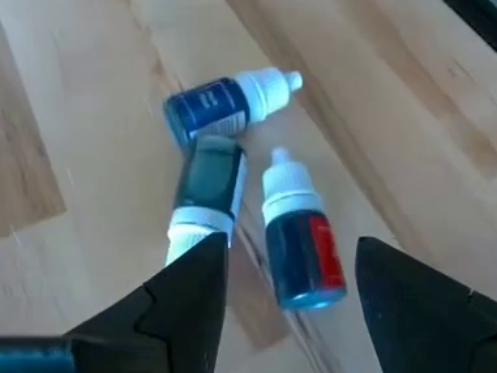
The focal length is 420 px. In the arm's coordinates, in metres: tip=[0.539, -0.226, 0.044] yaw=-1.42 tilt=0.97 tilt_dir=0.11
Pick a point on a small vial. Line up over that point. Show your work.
Small vial: pixel (307, 273)
Spot straight below the gripper: (300, 261)
Gap right in the image ≈ 0.002 m
Gap up in the image ≈ -0.003 m
Image right, in the arm's axes = (cos(yaw), sin(yaw)) = (cos(-1.42), sin(-1.42)) = (0.150, -0.989)
Image up, in the arm's axes = (-sin(yaw), cos(yaw)) = (0.989, 0.150)
Move = gap right · image right + gap up · image up = 0.002 · (0.150, -0.989) + (-0.003) · (0.989, 0.150) = (-0.003, -0.002) m
Target = tip + move = (0.539, -0.226) + (-0.003, -0.002) = (0.536, -0.228) m
Length of the move = √((-0.003)² + (-0.002)²) = 0.004 m
Lined up already (within 0.02 m)? 0.004 < 0.02, so yes
